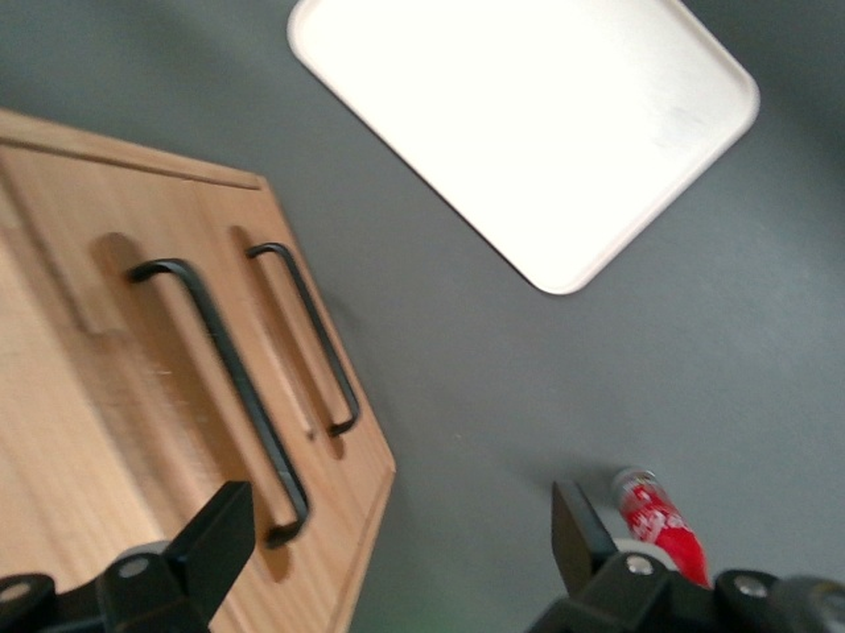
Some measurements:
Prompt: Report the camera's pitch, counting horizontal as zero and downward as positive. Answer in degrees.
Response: 77 degrees

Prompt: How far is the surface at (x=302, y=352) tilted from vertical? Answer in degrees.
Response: 0 degrees

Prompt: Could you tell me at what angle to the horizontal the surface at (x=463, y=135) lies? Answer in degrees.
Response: 1 degree

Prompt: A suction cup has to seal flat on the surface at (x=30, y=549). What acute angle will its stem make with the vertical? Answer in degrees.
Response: 7 degrees

